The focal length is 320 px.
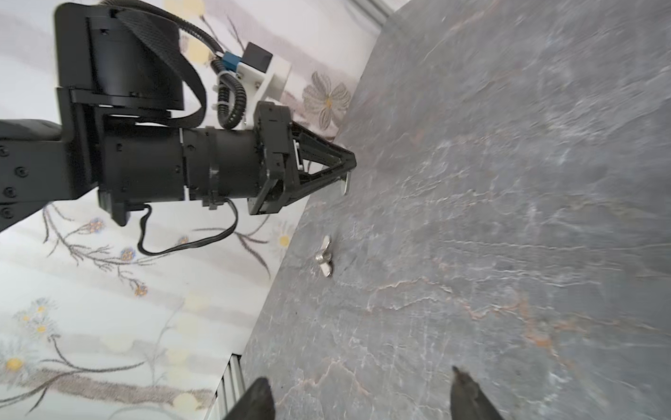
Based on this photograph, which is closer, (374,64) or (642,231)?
(642,231)

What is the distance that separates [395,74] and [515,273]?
1.256 feet

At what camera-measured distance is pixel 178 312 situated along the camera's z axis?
627mm

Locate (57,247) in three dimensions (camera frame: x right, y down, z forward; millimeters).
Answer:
(-444, 57, 553)

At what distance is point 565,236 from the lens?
194 millimetres

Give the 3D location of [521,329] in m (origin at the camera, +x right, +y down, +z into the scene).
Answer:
(0.120, 0.072, 0.196)

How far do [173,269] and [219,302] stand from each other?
105 mm

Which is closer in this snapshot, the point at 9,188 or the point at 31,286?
the point at 9,188

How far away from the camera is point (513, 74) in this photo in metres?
0.286

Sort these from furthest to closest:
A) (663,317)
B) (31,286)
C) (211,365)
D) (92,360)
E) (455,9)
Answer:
(211,365) → (92,360) → (31,286) → (455,9) → (663,317)

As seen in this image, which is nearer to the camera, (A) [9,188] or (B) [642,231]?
(B) [642,231]

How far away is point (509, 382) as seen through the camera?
191 mm

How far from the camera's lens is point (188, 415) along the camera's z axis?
25.69 inches

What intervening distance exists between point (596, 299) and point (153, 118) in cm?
30.9

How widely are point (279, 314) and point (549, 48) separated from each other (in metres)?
0.492

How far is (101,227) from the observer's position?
57.1 centimetres

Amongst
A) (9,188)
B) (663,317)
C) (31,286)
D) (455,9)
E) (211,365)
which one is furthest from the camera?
(211,365)

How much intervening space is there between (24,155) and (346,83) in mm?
563

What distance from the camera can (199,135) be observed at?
267mm

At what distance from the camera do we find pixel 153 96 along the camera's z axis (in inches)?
9.45

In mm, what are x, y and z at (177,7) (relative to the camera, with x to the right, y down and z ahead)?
(-261, -317, 562)

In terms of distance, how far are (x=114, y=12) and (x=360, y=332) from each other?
1.051ft

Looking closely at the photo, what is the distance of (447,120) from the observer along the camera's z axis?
1.131ft
